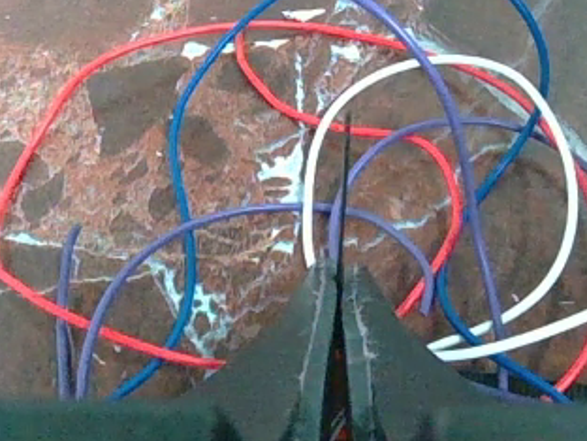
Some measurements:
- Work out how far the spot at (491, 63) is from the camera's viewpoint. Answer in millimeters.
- 167 mm
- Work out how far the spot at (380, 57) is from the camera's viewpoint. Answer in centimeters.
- 18.6 cm
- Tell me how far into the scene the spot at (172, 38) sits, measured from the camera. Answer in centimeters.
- 19.1 cm
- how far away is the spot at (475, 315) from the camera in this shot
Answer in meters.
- 0.152 m
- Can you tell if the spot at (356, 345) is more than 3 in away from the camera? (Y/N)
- Y
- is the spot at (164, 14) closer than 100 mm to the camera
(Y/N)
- N
